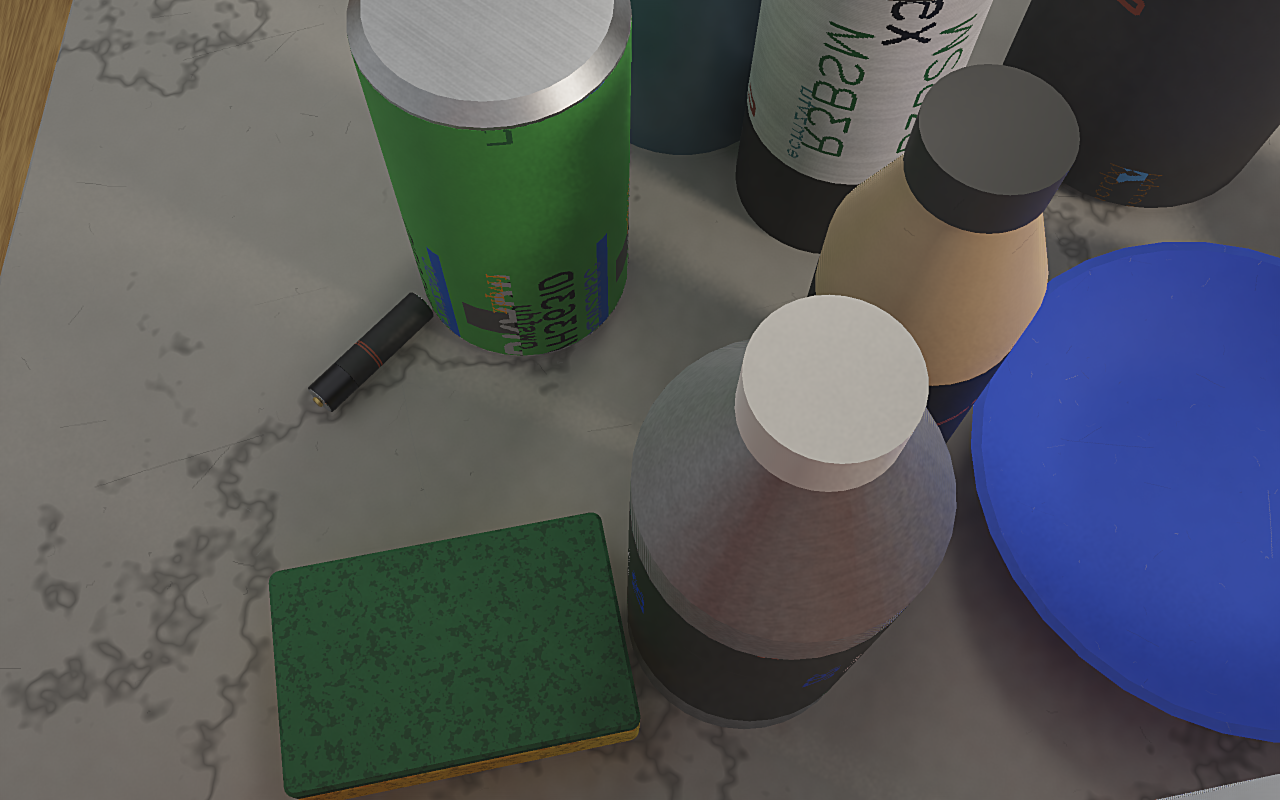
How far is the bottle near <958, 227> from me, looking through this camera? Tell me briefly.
22.0 cm.
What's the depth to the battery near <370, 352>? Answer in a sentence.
The camera is 35.0 cm from the battery near <370, 352>.
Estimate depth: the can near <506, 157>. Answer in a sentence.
The can near <506, 157> sits about 26.4 cm away.
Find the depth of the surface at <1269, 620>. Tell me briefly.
32.7 cm.
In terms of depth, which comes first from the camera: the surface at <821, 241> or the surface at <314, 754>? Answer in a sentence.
The surface at <314, 754> is nearer the lens.
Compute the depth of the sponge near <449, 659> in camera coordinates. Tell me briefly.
About 29.7 cm.
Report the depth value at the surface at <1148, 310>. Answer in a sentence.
It's roughly 35.6 cm from the lens.
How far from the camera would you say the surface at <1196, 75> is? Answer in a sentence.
It's roughly 32.4 cm from the lens.
